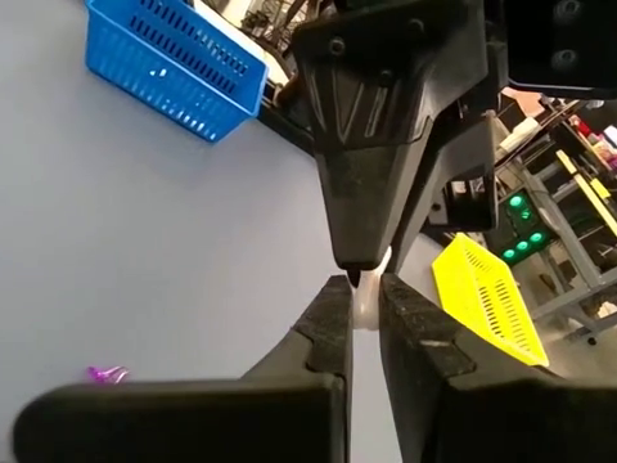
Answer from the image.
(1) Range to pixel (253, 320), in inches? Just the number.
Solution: 12.2
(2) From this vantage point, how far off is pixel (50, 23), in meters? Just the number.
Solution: 0.365
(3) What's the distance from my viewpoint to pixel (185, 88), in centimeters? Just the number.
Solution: 35.7
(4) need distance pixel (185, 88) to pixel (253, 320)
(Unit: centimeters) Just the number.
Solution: 20.3
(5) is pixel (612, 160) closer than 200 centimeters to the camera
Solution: no
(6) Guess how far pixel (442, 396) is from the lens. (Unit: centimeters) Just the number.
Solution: 6.0
